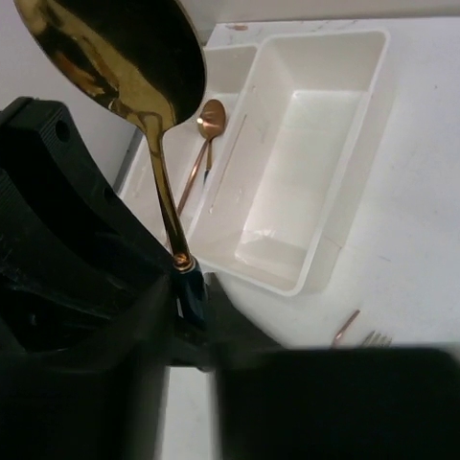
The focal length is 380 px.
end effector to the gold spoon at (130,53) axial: 4.2 centimeters
